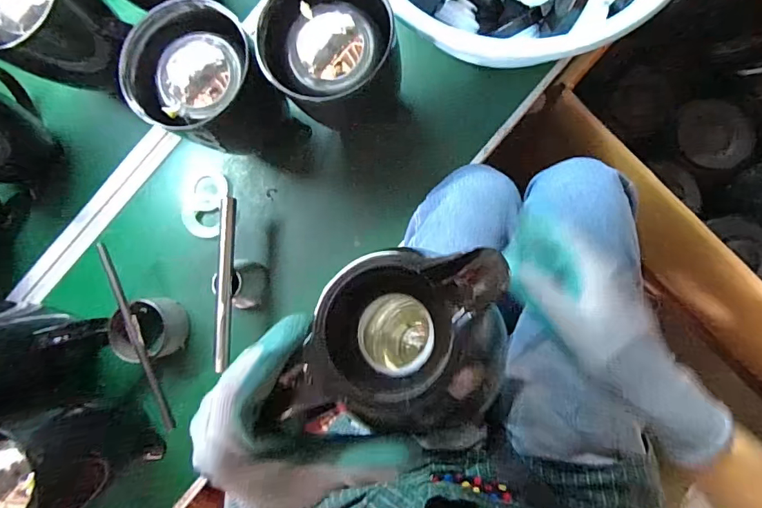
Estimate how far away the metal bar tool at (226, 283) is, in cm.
53.6
